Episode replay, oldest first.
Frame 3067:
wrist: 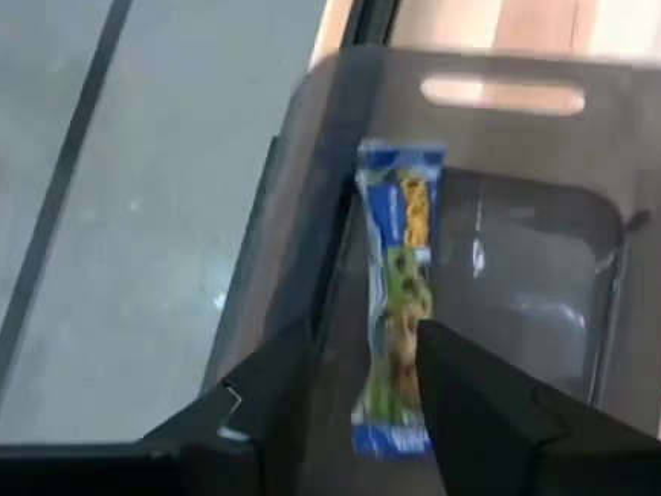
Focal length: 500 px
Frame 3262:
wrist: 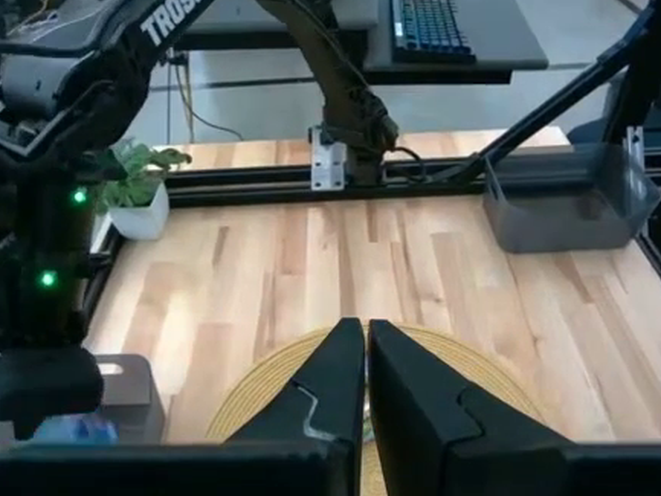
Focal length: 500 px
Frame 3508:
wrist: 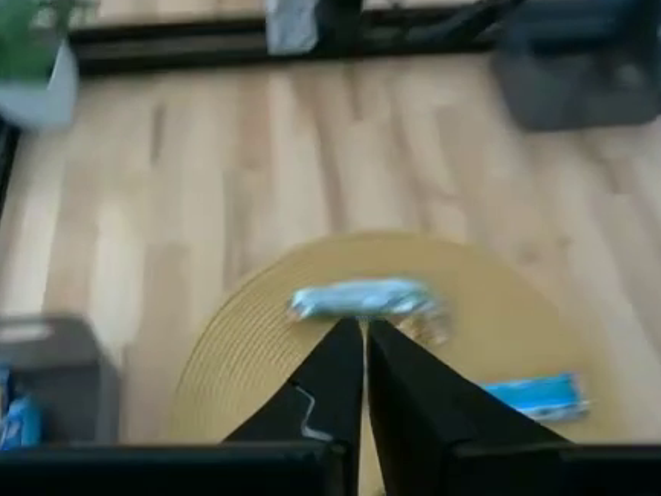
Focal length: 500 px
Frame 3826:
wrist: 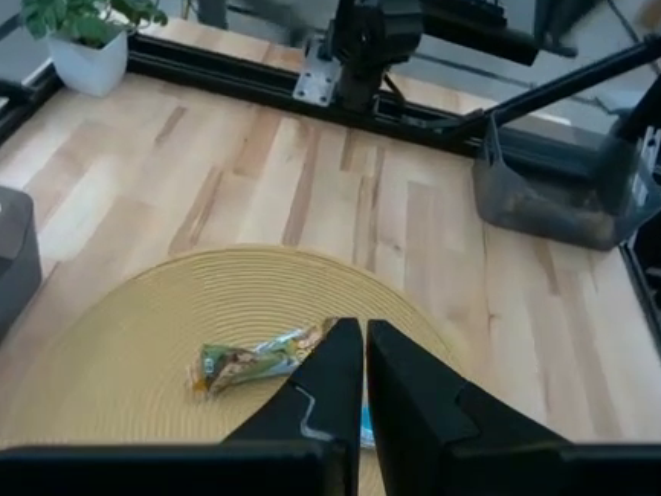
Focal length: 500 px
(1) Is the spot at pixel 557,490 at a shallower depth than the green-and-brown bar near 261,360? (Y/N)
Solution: Y
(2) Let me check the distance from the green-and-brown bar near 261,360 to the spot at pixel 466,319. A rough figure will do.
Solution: 0.2 metres
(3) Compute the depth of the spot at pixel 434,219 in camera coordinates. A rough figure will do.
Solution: 0.6 metres
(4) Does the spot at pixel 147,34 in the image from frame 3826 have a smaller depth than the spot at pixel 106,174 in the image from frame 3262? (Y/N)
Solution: N
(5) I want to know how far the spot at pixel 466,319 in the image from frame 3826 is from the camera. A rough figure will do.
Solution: 0.5 metres
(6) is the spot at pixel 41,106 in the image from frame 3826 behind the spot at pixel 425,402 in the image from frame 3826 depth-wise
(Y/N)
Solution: Y
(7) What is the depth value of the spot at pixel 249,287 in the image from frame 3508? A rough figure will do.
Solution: 0.4 metres
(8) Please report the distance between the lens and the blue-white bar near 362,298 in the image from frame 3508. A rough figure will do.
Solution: 0.4 metres
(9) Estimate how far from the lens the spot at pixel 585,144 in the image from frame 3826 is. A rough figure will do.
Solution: 0.7 metres
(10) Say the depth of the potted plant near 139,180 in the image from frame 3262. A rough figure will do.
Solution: 0.6 metres
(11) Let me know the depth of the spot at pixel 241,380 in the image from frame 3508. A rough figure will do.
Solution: 0.4 metres
